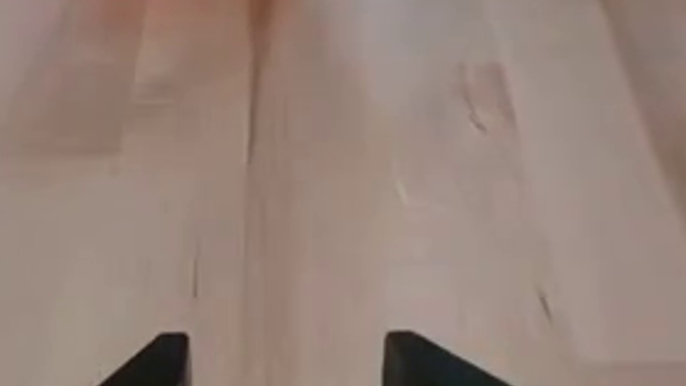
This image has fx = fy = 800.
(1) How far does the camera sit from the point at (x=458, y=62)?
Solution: around 313 mm
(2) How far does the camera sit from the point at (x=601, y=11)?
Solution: around 335 mm
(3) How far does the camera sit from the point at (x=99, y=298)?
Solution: around 233 mm
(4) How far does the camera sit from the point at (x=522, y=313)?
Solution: around 235 mm
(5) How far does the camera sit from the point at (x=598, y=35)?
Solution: around 325 mm
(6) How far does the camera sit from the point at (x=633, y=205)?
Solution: around 265 mm
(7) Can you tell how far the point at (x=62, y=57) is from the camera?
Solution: around 313 mm
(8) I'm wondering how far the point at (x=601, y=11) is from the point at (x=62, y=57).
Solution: around 215 mm
